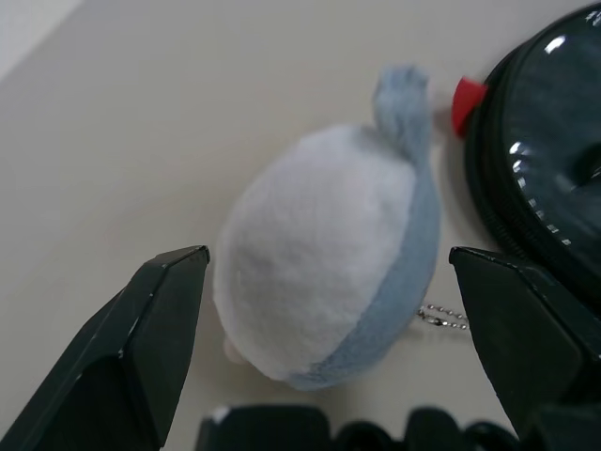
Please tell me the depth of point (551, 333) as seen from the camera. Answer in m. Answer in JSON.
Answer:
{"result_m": 0.065}
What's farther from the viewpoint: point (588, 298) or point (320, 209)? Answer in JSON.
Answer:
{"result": "point (588, 298)"}
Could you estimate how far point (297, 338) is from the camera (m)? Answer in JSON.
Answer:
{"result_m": 0.098}
